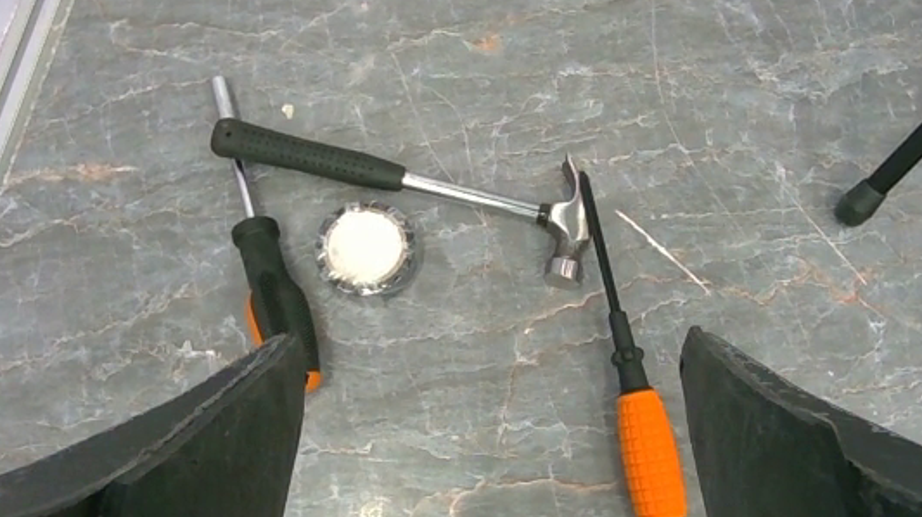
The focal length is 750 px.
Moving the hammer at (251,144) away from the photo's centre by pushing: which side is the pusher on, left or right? right
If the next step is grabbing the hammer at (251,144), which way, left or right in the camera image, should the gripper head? left
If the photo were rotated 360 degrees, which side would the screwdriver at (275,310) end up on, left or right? left
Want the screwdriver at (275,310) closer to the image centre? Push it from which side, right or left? left
